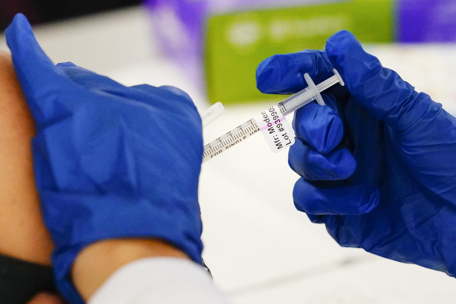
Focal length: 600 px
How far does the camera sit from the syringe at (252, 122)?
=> 35.4 cm.
